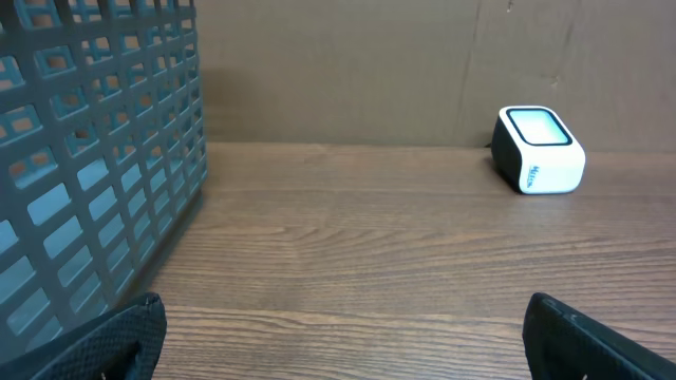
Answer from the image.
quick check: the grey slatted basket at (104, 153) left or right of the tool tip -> Left
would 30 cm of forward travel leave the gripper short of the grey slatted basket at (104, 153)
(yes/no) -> No
